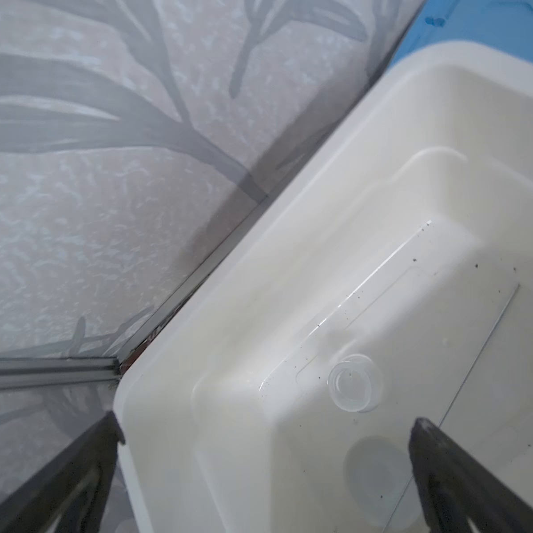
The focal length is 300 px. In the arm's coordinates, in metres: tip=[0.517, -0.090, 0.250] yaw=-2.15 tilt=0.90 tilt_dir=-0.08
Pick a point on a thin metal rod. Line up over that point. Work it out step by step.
Thin metal rod: pixel (517, 284)
Where the gripper would land: (386, 387)
Gap right in the image ≈ 0.117 m
Gap up in the image ≈ 0.082 m
Image right, in the arm's axes = (cos(yaw), sin(yaw)) = (cos(-2.15), sin(-2.15)) = (-0.547, -0.837)
Image up, in the arm's axes = (-sin(yaw), cos(yaw)) = (0.837, -0.547)
Move = gap right · image right + gap up · image up = 0.117 · (-0.547, -0.837) + 0.082 · (0.837, -0.547) = (0.005, -0.143) m
Target = tip + move = (0.517, -0.090) + (0.005, -0.143) = (0.522, -0.233) m
Length of the move = √(0.005² + (-0.143)²) = 0.143 m
Already lined up (within 0.02 m)? 0.143 ≥ 0.02, so no
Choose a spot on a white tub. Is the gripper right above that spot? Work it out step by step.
White tub: pixel (484, 158)
Where the gripper would land: (386, 387)
Gap right in the image ≈ 0.094 m
Gap up in the image ≈ 0.139 m
Image right, in the arm's axes = (cos(yaw), sin(yaw)) = (cos(-2.15), sin(-2.15)) = (-0.547, -0.837)
Image up, in the arm's axes = (-sin(yaw), cos(yaw)) = (0.837, -0.547)
Move = gap right · image right + gap up · image up = 0.094 · (-0.547, -0.837) + 0.139 · (0.837, -0.547) = (0.065, -0.155) m
Target = tip + move = (0.517, -0.090) + (0.065, -0.155) = (0.582, -0.245) m
Length of the move = √(0.065² + (-0.155)²) = 0.168 m
Lined up (within 0.02 m)? 0.168 ≥ 0.02, so no
